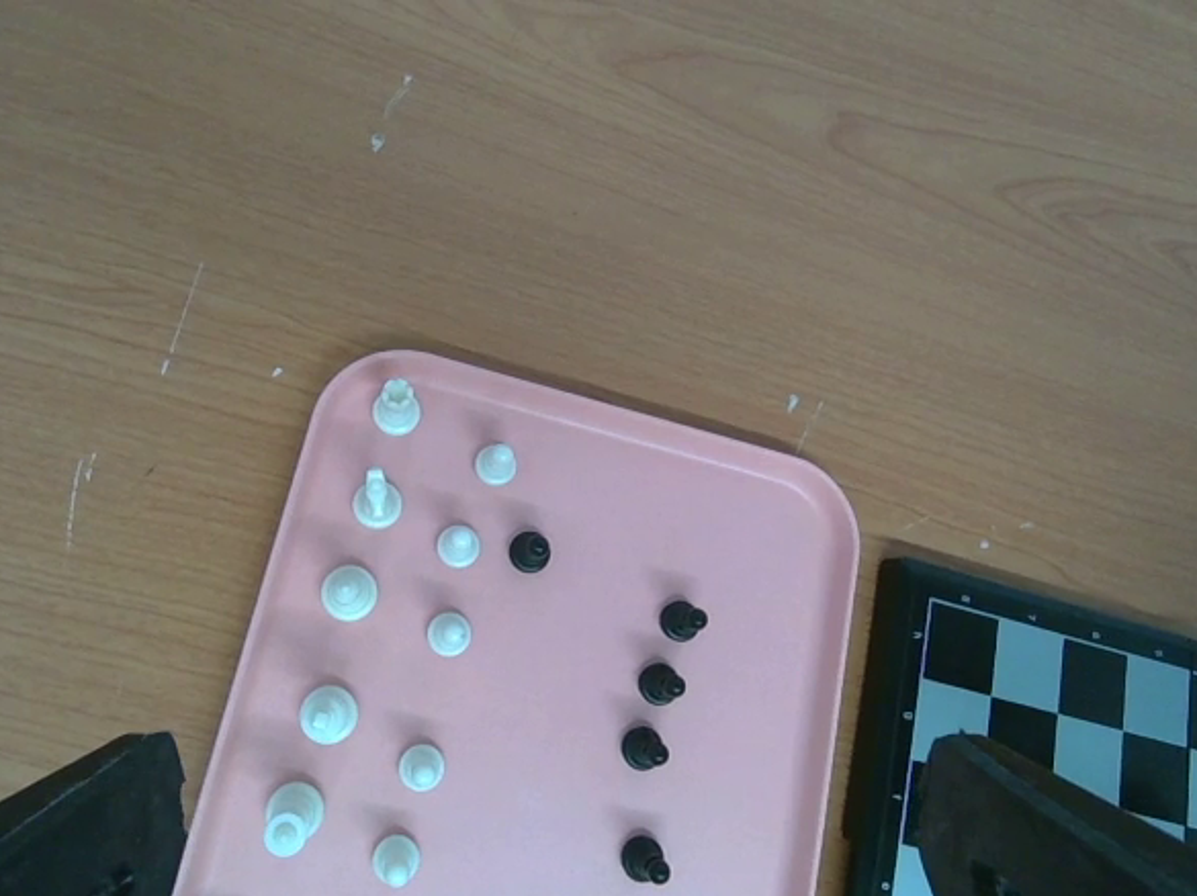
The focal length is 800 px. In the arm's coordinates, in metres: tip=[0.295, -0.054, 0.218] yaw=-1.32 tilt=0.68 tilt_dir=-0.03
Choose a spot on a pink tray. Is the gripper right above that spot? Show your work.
Pink tray: at (657, 510)
Where the gripper would land: (434, 706)
Offset right in the picture ≈ 0.086 m
Offset up in the picture ≈ 0.075 m
Picture right, in the arm's axes = (cos(yaw), sin(yaw)) = (cos(-1.32), sin(-1.32)) = (0.248, -0.969)
Picture up, in the arm's axes = (-sin(yaw), cos(yaw)) = (0.969, 0.248)
Move = offset right * picture right + offset up * picture up = 0.086 * (0.248, -0.969) + 0.075 * (0.969, 0.248) = (0.094, -0.065) m
New position = tip + move = (0.295, -0.054) + (0.094, -0.065) = (0.389, -0.119) m
Length of the move = sqrt(0.094^2 + (-0.065)^2) = 0.114 m
Lined up (within 0.02 m)? 0.114 >= 0.02, so no
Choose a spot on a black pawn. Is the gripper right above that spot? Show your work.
Black pawn: at (643, 858)
Where the gripper would land: (434, 706)
Offset right in the picture ≈ 0.075 m
Offset up in the picture ≈ -0.053 m
Picture right, in the arm's axes = (cos(yaw), sin(yaw)) = (cos(-1.32), sin(-1.32)) = (0.248, -0.969)
Picture up, in the arm's axes = (-sin(yaw), cos(yaw)) = (0.969, 0.248)
Move = offset right * picture right + offset up * picture up = 0.075 * (0.248, -0.969) + (-0.053) * (0.969, 0.248) = (-0.033, -0.086) m
New position = tip + move = (0.295, -0.054) + (-0.033, -0.086) = (0.262, -0.140) m
Length of the move = sqrt((-0.033)^2 + (-0.086)^2) = 0.092 m
Lined up (within 0.02 m)? 0.092 >= 0.02, so no
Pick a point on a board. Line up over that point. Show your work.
Board: at (1093, 694)
Where the gripper would land: (434, 706)
Offset right in the picture ≈ 0.270 m
Offset up in the picture ≈ 0.001 m
Picture right, in the arm's axes = (cos(yaw), sin(yaw)) = (cos(-1.32), sin(-1.32)) = (0.248, -0.969)
Picture up, in the arm's axes = (-sin(yaw), cos(yaw)) = (0.969, 0.248)
Move = offset right * picture right + offset up * picture up = 0.270 * (0.248, -0.969) + 0.001 * (0.969, 0.248) = (0.068, -0.261) m
New position = tip + move = (0.295, -0.054) + (0.068, -0.261) = (0.363, -0.315) m
Length of the move = sqrt(0.068^2 + (-0.261)^2) = 0.270 m
Lined up already (within 0.02 m)? 0.270 >= 0.02, so no
